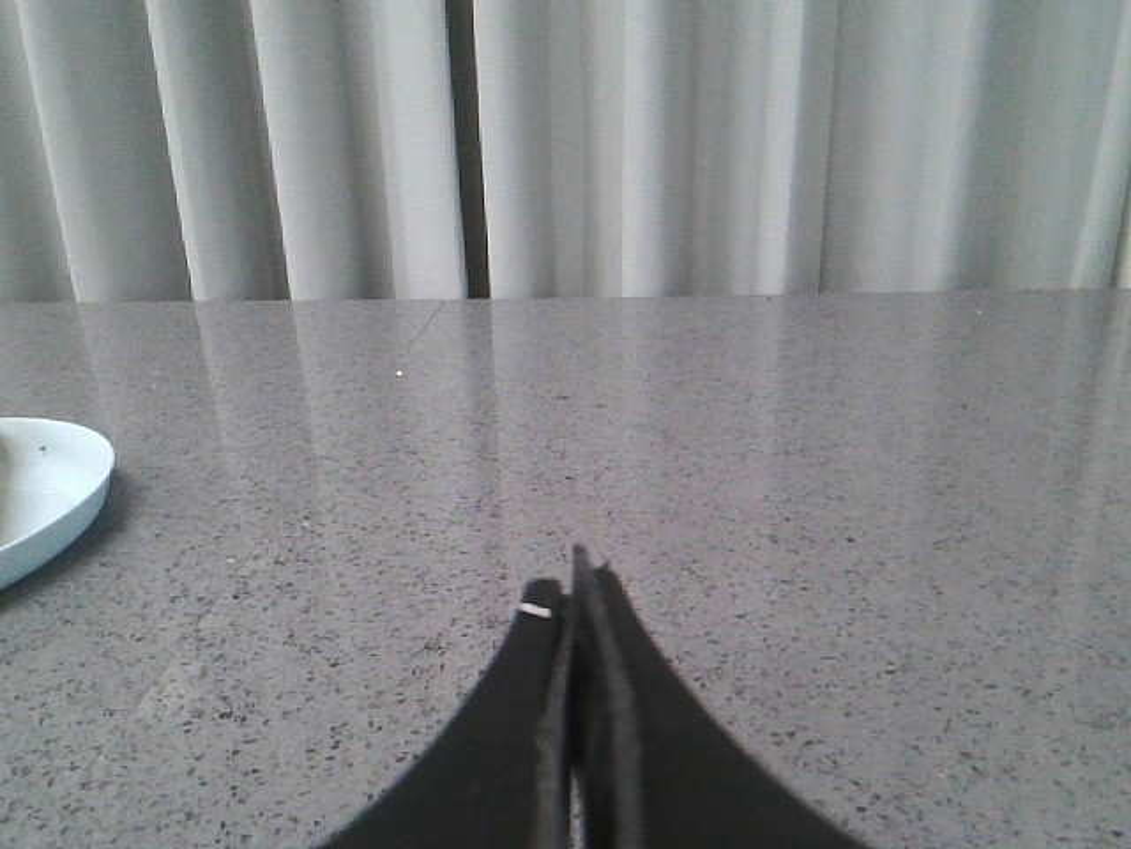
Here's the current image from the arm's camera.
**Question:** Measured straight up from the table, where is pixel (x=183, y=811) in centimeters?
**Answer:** About 0.0 cm

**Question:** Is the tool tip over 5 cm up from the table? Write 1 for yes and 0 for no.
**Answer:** 1

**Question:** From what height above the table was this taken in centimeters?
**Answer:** About 17.2 cm

